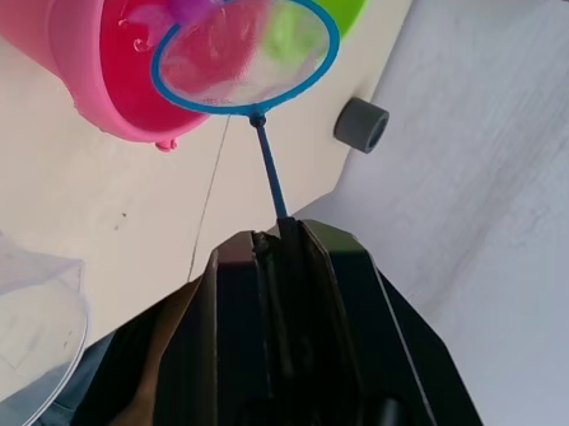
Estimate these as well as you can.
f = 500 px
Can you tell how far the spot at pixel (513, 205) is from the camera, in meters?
0.773 m
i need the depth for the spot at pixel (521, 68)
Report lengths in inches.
27.9 in
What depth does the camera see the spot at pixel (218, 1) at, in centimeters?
19.4 cm
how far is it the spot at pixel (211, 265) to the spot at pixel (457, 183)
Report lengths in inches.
30.8 in
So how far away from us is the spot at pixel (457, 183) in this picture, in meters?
0.802 m
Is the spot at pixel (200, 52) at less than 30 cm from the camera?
Yep
